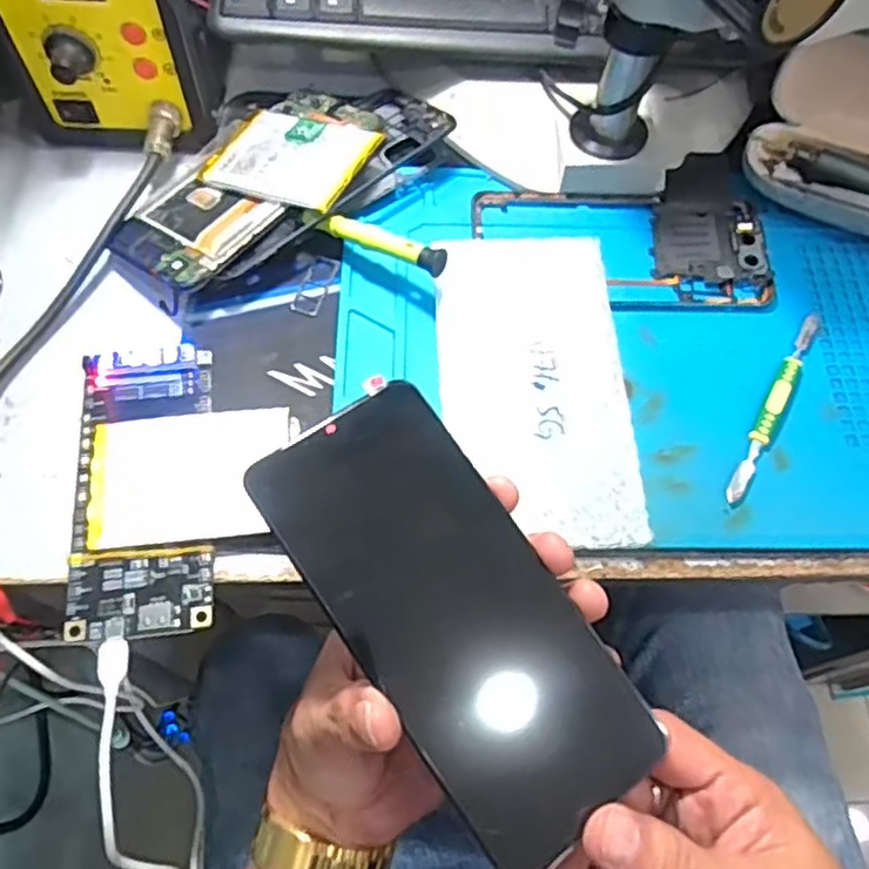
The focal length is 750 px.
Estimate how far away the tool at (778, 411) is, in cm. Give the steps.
Edges: (819, 316), (729, 506)
True size across the view ~ 10.7 cm
Size in the image = sqrt((819 - 729)**2 + (506 - 316)**2) = 210 px
Depth = focal length * true size / size in the image = 750 * 10.7 / 210 = 38.2 cm
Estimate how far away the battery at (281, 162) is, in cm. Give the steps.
Edges: (201, 179), (383, 134)
True size across the view ~ 10.6 cm
Size in the image = sqrt((383 - 201)**2 + (179 - 134)**2) = 187 px
Depth = focal length * true size / size in the image = 750 * 10.6 / 187 = 42.5 cm
